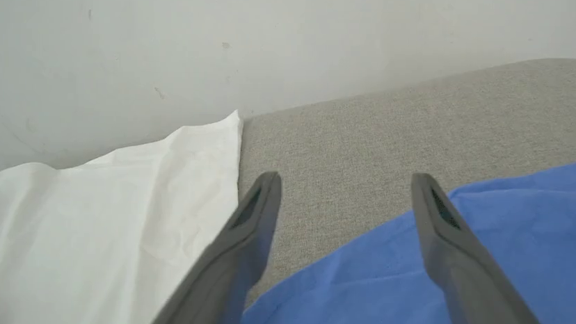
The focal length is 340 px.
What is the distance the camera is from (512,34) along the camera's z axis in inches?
17.70

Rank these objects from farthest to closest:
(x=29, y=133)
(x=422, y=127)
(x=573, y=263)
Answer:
(x=29, y=133) → (x=422, y=127) → (x=573, y=263)

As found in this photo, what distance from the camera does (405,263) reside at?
0.632 ft

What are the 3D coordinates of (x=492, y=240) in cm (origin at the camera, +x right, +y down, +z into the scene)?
(11.7, 4.6, 18.5)

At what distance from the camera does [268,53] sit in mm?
495

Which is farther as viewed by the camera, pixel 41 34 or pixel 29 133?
pixel 29 133

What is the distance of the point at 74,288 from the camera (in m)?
0.257

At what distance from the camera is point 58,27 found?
483 millimetres

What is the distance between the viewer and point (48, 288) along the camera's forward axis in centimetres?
26.5

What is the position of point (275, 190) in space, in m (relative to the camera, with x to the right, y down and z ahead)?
(-0.003, 0.008, 0.102)

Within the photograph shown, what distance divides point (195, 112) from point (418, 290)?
467 mm

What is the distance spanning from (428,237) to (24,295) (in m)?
0.289

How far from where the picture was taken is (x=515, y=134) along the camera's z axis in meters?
0.252

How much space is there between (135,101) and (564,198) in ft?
1.827

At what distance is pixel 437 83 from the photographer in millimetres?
363

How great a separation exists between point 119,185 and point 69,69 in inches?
11.15

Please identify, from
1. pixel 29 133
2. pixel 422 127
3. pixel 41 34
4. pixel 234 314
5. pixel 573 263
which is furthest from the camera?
pixel 29 133

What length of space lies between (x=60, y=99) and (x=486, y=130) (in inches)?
23.13

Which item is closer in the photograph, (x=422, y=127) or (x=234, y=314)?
(x=234, y=314)

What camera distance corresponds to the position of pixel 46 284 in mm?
269

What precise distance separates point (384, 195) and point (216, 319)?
0.188 m

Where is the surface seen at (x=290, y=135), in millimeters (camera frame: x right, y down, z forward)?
(3, -25, 339)

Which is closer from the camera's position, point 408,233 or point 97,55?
point 408,233
